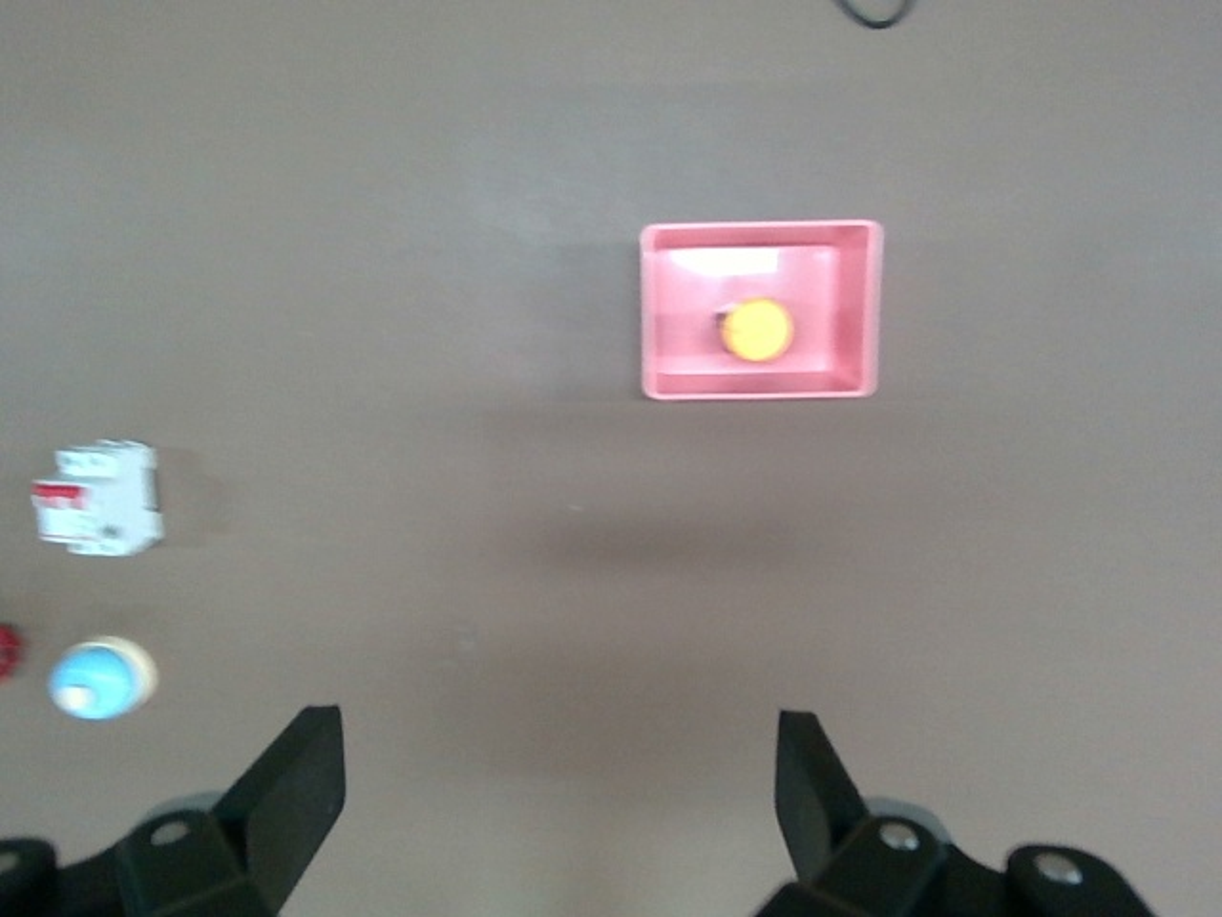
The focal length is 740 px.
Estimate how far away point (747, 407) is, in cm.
54.8
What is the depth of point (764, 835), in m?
0.621
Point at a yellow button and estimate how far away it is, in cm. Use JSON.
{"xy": [758, 329], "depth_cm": 44.7}
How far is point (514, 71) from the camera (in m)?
0.503
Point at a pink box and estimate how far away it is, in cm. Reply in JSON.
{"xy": [762, 386], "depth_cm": 52.4}
